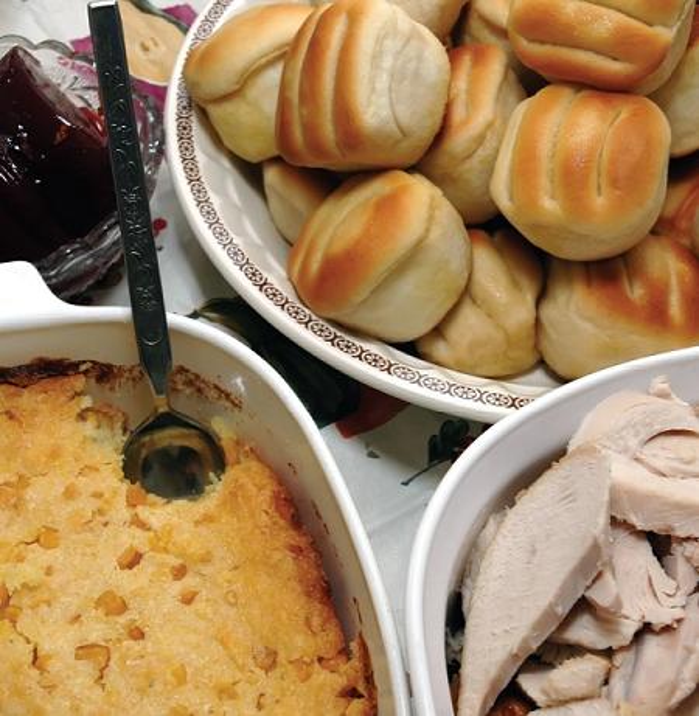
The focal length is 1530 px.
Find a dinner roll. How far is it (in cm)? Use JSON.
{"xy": [382, 257], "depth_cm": 59.9}
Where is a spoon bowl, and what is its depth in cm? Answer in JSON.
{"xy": [173, 455], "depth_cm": 56.9}
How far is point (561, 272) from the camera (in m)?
0.631
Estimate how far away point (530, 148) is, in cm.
60.5
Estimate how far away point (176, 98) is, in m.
0.679
